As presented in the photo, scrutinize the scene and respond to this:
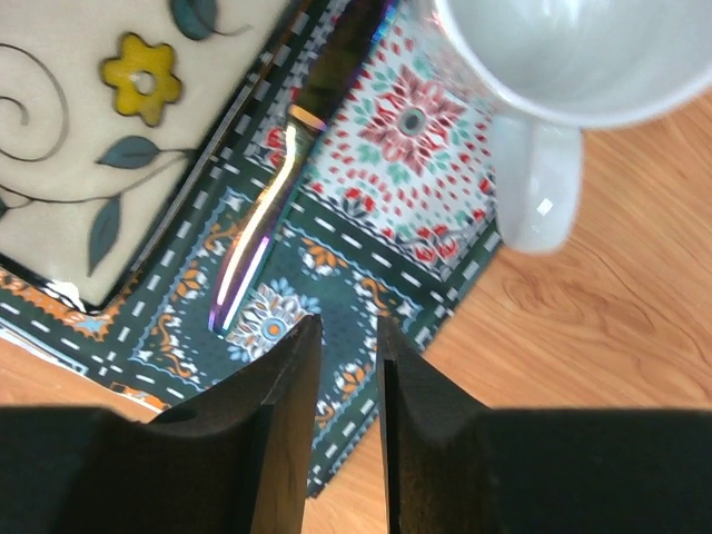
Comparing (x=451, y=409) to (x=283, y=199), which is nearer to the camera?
(x=451, y=409)

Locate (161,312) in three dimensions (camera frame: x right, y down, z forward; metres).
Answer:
(-0.094, 0.022, 0.234)

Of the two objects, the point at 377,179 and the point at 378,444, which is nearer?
the point at 377,179

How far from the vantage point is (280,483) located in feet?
0.285

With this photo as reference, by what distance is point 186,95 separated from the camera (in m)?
0.188

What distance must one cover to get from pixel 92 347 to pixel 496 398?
206mm

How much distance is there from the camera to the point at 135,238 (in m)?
0.205

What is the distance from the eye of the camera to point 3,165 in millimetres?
202

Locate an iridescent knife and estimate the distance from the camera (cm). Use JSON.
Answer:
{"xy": [267, 210], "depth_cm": 21.7}

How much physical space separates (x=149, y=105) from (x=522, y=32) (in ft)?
0.500

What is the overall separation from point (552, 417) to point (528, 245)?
120 mm

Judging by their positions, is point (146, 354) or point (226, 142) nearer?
point (226, 142)

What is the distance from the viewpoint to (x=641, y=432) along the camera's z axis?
32mm

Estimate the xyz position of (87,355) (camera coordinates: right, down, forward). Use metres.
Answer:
(-0.133, 0.044, 0.240)

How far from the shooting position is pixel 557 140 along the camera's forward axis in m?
0.130

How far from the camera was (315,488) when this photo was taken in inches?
9.94

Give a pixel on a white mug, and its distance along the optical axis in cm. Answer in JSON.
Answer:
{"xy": [590, 56], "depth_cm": 17.9}

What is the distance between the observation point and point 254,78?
0.625 feet

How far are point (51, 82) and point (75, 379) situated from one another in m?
0.147
